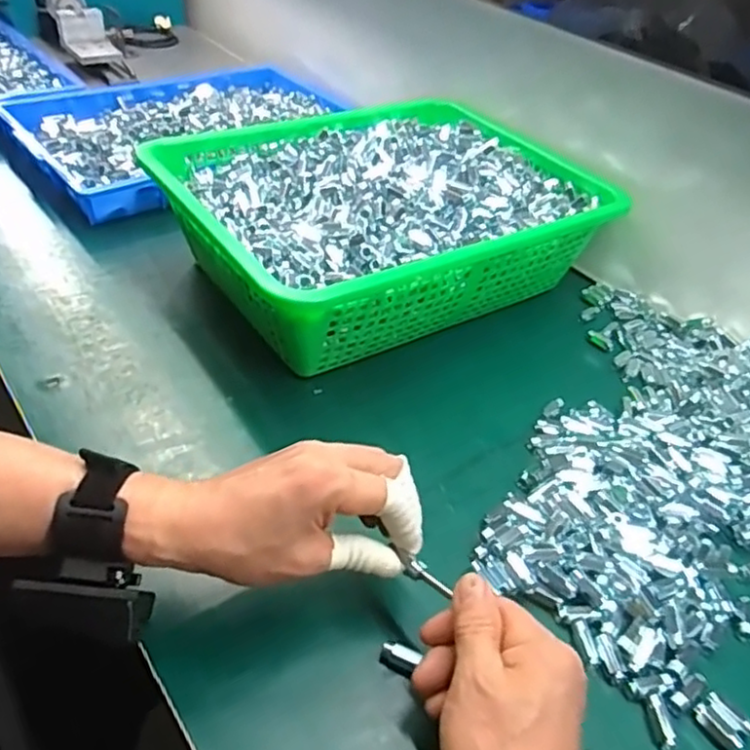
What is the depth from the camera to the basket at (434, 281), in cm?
68.1
